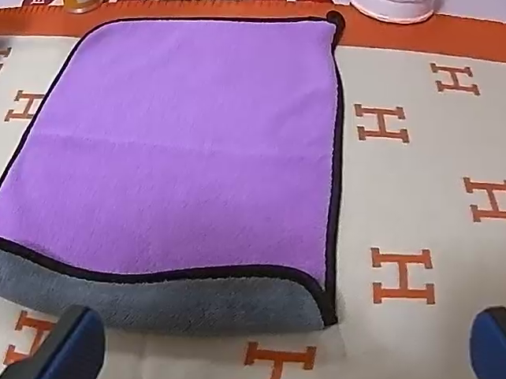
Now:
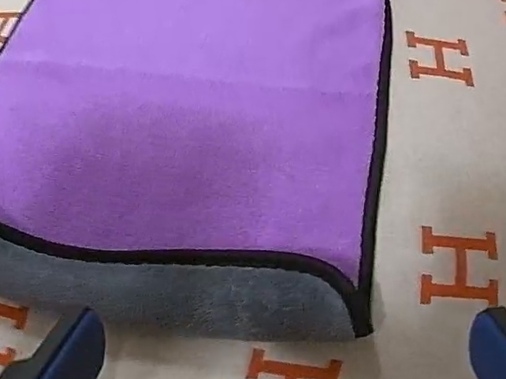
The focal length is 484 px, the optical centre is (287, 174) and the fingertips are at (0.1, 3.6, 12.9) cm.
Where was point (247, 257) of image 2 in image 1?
[241, 270]
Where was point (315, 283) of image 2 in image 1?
[292, 287]
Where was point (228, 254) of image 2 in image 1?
[227, 270]
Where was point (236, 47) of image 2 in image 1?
[219, 125]
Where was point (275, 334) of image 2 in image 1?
[263, 327]
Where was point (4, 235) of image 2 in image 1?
[50, 266]
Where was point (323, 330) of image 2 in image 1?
[300, 322]
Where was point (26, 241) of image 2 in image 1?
[69, 270]
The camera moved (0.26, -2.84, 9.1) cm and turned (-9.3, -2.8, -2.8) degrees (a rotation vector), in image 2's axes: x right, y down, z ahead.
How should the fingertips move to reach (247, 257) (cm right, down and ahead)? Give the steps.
In image 1: (241, 270)
Lens distortion: small
Without the rotation = (241, 270) rotated by (9.3, 2.8, 2.8) degrees = (263, 188)
Shift in y = 188 - 257 = -69 px
Pixels from centre = 188 - 174 = 14 px
Depth = (focal length * move down - pixels from centre * move ahead) / shift = (484 * (-2.84) - 14 * 9.1) / (-69) = (-1374.56 - 127.4) / (-69) = -1501.96 / (-69) = 21.8 cm
Right of the camera = (x - centre x) * depth / focal length = (247 - 287) * 21.8 / 484 = -1.8 cm
Down from the camera = (y - centre y) * depth / focal length = (257 - 174) * 21.8 / 484 = 3.7 cm
Offset = (right, down, depth) - fingertips = (-1.8, 3.7, 21.8) - (0.1, 3.6, 12.9) = (-1.9, 0.1, 8.9) cm
Between the fingers? no
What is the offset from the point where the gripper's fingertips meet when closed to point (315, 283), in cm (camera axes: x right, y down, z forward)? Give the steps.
In image 1: (292, 287)
Lens distortion: small
Without the rotation = (292, 287) rotated by (9.3, 2.8, 2.8) degrees = (312, 207)
Shift in y = 207 - 283 = -76 px
Pixels from centre = 207 - 174 = 33 px
Depth = (focal length * move down - pixels from centre * move ahead) / shift = (484 * (-2.84) - 33 * 9.1) / (-76) = (-1374.56 - 300.3) / (-76) = -1674.86 / (-76) = 22.0 cm
Right of the camera = (x - centre x) * depth / focal length = (315 - 287) * 22.0 / 484 = 1.3 cm
Down from the camera = (y - centre y) * depth / focal length = (283 - 174) * 22.0 / 484 = 5.0 cm
Offset = (right, down, depth) - fingertips = (1.3, 5.0, 22.0) - (0.1, 3.6, 12.9) = (1.2, 1.4, 9.1) cm
Between the fingers? no
